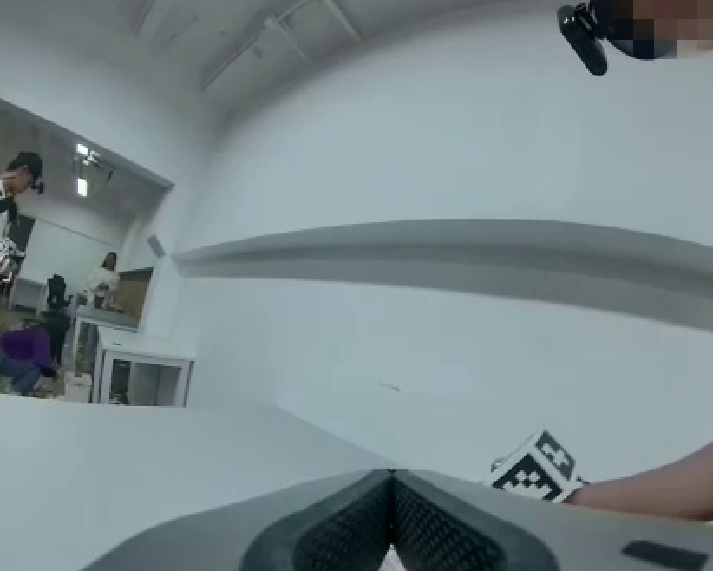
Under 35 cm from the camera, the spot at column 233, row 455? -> no
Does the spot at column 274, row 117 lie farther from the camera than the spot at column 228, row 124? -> no
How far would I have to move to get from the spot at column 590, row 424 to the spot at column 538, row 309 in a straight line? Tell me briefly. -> Roughly 33.9 cm in a straight line.
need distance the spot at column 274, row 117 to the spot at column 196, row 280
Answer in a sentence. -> They're about 134.4 cm apart.
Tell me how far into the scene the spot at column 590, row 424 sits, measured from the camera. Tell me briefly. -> About 44.2 cm.
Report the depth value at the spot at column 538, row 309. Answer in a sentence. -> That's 61.9 cm.
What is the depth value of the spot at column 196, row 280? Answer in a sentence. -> I'd say 197.4 cm.
